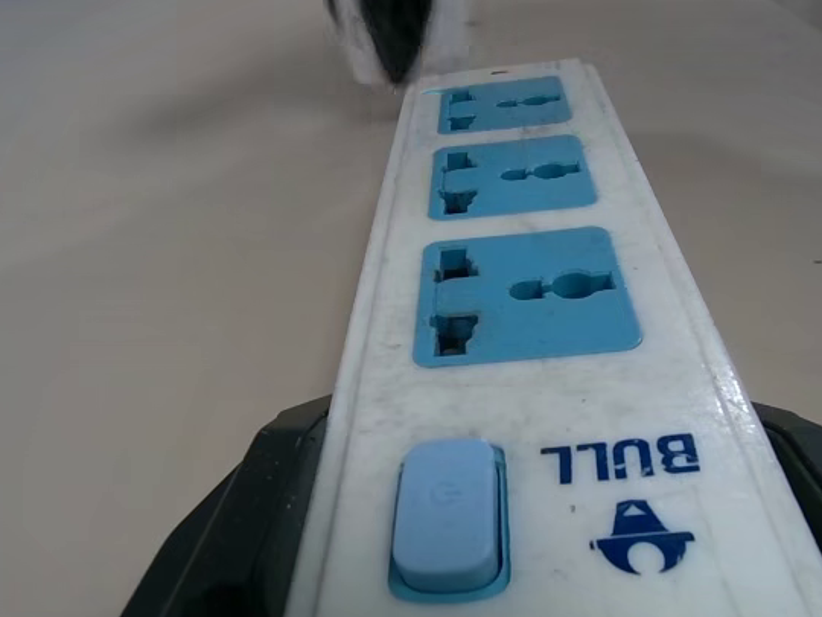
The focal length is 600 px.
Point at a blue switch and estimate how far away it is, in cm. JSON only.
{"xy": [449, 515], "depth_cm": 6.3}
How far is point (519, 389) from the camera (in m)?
0.08
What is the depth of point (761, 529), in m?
0.06
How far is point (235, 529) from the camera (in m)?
0.06
